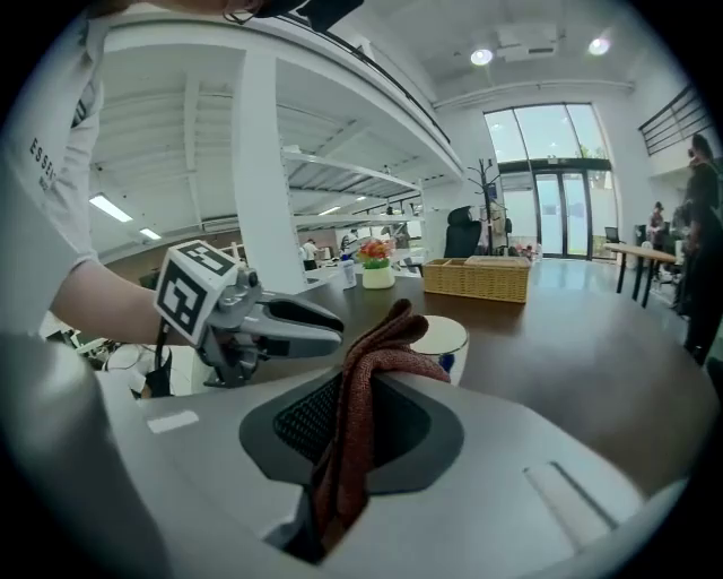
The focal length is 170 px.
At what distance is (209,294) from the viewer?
4.60 inches

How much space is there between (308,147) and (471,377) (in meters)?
3.191

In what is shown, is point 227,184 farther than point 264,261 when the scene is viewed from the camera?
Yes

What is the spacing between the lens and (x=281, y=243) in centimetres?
83.8

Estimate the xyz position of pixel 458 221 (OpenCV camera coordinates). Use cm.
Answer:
(89.5, -57.6, 139.3)

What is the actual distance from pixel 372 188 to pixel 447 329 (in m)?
2.084

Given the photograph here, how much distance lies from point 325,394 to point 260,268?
86.8cm

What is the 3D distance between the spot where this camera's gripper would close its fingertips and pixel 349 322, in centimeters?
32.7

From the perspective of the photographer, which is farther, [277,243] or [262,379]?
[277,243]

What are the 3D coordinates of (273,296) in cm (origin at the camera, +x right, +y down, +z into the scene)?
(-10.7, 1.6, 19.5)

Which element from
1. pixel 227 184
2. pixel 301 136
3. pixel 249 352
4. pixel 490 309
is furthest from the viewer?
pixel 227 184

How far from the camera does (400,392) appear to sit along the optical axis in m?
0.072

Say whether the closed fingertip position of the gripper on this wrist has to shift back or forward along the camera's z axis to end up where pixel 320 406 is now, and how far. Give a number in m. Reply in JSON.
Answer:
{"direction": "back", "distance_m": 0.029}

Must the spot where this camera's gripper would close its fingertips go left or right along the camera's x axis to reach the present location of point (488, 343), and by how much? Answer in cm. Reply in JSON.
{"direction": "right", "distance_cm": 24.2}

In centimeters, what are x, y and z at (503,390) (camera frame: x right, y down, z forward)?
(18.7, 14.1, 16.3)

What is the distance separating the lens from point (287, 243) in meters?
0.857

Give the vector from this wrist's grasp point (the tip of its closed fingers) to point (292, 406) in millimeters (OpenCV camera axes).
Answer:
(-22, -1, -47)

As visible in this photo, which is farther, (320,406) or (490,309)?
(490,309)

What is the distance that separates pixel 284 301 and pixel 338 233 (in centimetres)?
432.8

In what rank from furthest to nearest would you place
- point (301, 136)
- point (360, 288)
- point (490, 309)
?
1. point (301, 136)
2. point (360, 288)
3. point (490, 309)

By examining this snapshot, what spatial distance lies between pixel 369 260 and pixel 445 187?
488.6 cm

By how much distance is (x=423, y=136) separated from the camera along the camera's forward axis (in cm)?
200.7

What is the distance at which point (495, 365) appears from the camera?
20.8 centimetres

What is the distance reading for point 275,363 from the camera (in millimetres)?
299

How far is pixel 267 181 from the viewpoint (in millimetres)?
722

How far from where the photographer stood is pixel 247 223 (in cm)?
75.5

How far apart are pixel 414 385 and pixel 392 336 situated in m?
0.032
